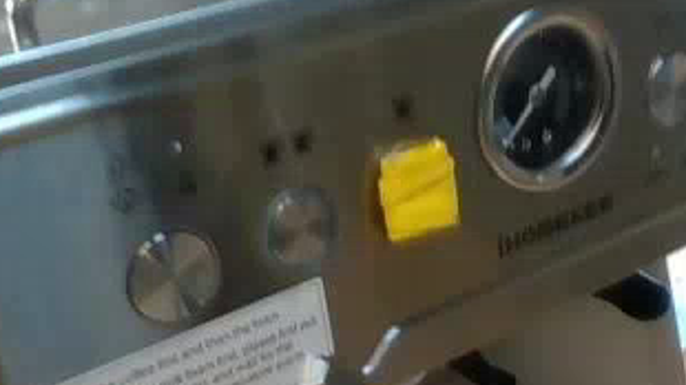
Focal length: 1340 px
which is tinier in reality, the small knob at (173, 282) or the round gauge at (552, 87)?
small knob
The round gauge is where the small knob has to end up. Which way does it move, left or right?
right
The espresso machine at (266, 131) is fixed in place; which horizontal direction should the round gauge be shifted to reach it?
left
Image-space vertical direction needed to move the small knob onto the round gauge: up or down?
up
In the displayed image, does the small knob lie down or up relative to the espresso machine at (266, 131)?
down
